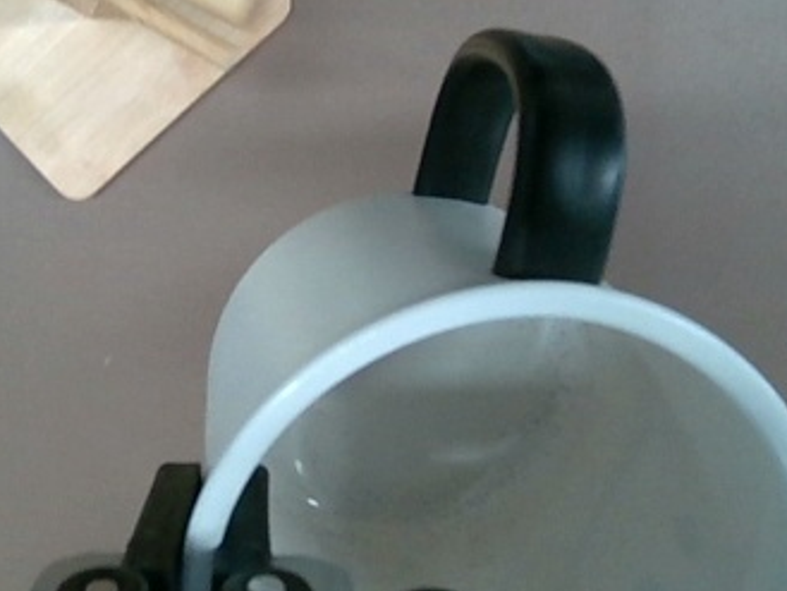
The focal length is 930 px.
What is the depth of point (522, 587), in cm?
19.5
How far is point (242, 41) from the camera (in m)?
0.488
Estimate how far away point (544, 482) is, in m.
0.204
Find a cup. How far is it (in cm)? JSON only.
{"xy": [479, 422], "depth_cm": 21.4}
